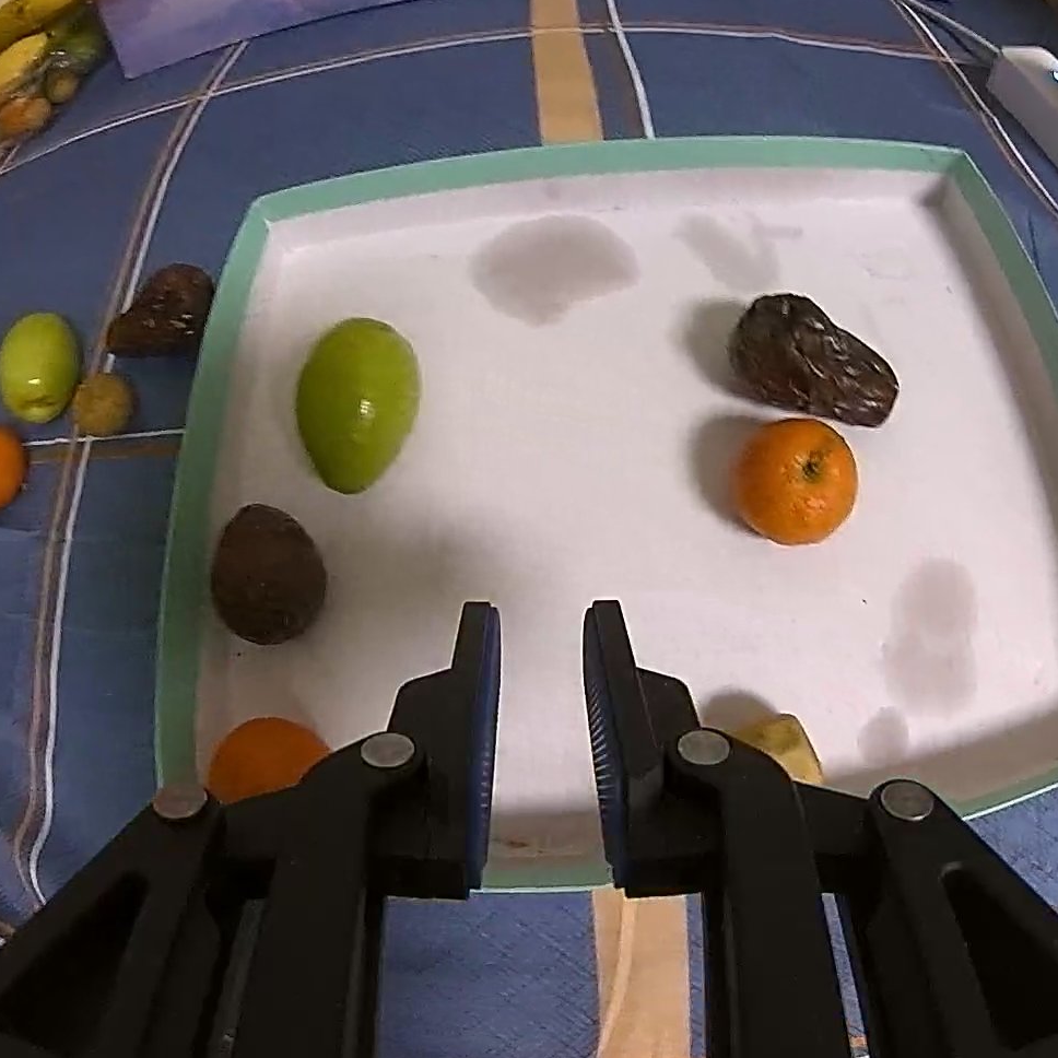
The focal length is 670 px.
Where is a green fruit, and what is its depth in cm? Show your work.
Position in the image: (362, 372)
Edges: (318, 474), (391, 328)
Apparent size = sqrt((391 - 318)^2 + (474 - 328)^2) = 163 px
True size ≈ 4.8 cm
Distance = focal length * true size / apparent size = 670 * 4.8 / 163 = 19.7 cm
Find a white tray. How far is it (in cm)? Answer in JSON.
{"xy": [963, 637], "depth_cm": 16.6}
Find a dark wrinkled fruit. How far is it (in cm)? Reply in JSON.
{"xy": [794, 356], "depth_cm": 17.7}
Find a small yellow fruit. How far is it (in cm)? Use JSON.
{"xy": [101, 401], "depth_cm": 21.4}
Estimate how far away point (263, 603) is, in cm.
16.6
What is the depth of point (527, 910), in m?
0.15
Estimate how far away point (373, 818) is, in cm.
6.7
